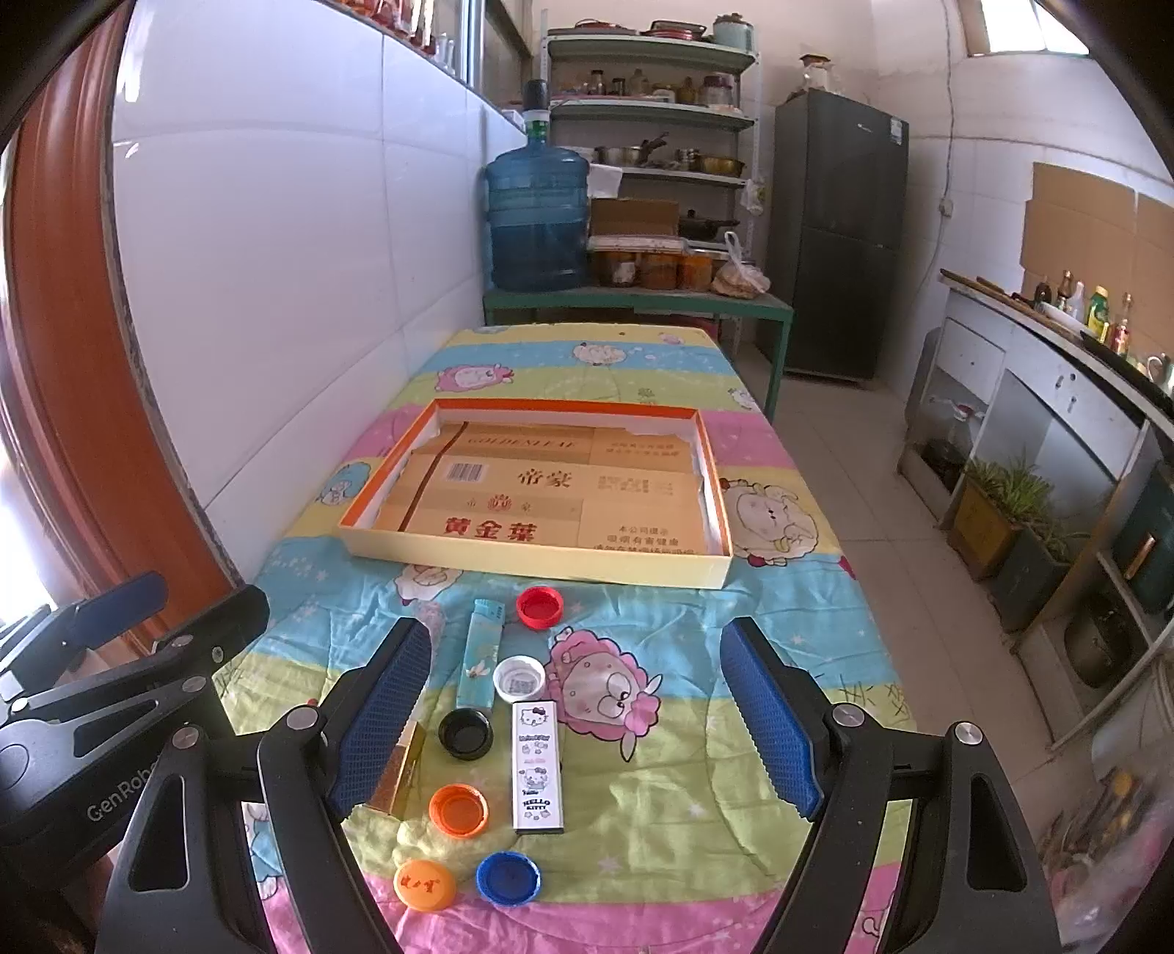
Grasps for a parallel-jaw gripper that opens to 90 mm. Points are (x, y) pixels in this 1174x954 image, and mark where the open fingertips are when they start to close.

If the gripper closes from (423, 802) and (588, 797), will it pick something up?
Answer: No

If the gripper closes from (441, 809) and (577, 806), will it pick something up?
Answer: No

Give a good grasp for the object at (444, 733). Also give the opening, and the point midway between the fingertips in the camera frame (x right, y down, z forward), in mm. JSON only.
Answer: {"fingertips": [[442, 685], [578, 736]], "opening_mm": 88, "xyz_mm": [-41, 121, 240]}

